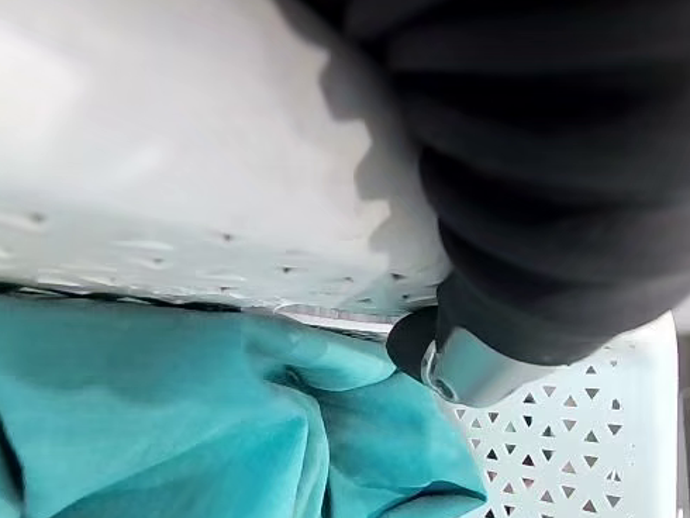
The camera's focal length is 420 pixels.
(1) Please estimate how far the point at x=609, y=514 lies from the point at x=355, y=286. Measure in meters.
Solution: ~0.159m
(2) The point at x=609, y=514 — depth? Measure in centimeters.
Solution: ~16.5cm
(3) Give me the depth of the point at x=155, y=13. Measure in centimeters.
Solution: ~4.6cm
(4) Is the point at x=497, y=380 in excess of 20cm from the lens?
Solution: no
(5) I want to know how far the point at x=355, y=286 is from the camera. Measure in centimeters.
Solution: ~9.7cm
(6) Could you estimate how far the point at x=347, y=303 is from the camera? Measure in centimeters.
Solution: ~10.8cm
